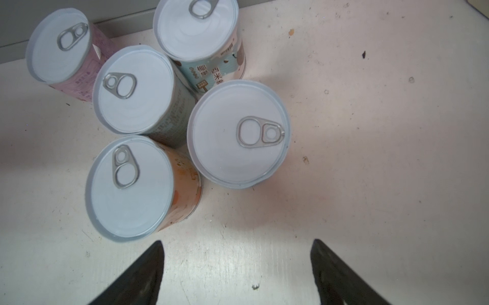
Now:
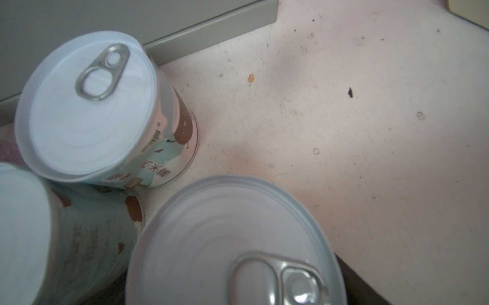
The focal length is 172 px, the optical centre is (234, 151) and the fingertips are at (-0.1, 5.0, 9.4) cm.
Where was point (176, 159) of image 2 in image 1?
[231, 75]
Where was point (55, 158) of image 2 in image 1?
[171, 47]
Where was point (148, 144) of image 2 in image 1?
[225, 51]
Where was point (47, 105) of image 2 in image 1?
[170, 16]
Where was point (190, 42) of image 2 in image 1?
out of view
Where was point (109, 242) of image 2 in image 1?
[187, 110]
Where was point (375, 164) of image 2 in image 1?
[366, 107]
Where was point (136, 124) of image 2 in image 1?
[221, 36]
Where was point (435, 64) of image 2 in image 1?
[438, 43]
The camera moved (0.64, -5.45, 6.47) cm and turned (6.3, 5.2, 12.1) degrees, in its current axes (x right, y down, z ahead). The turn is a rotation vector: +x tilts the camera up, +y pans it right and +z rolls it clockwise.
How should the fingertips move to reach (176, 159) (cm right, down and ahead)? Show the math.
Match in image 1: (231, 75)
Lens distortion: small, but non-square pixels can throw off triangulation
Estimated depth ≈ 11.4 cm
Right of the camera = (x - centre x) × depth / focal length = (176 - 234) × 11.4 / 172 = -3.8 cm
Down from the camera = (y - centre y) × depth / focal length = (159 - 151) × 11.4 / 172 = 0.5 cm
From the fingertips = (right, down, depth) - fingertips = (-3.8, 0.5, 11.4) - (-0.1, 5.0, 9.4) = (-3.7, -4.5, 2.0) cm
Between the fingers? no
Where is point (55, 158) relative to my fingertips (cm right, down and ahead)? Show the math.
Match in image 1: (171, 47)
Lens distortion: small
With the camera's turn undone = (171, 47) rotated by (-6.3, -5.2, -12.1) degrees = (138, 84)
Shift in x = 138 - 55 = 83 px
Pixels from centre = 138 - 234 = -96 px
Depth = (focal length × move right - pixels from centre × move ahead) / shift = (172 × 0.64 - (-96) × 6.47) / 83 = (110.08 - (-621.12)) / 83 = 731.2 / 83 = 8.8 cm
Right of the camera = (x - centre x) × depth / focal length = (55 - 234) × 8.8 / 172 = -9.2 cm
Down from the camera = (y - centre y) × depth / focal length = (158 - 151) × 8.8 / 172 = 0.4 cm
From the fingertips = (right, down, depth) - fingertips = (-9.2, 0.4, 8.8) - (-0.1, 5.0, 9.4) = (-9.1, -4.6, -0.6) cm
Between the fingers? no
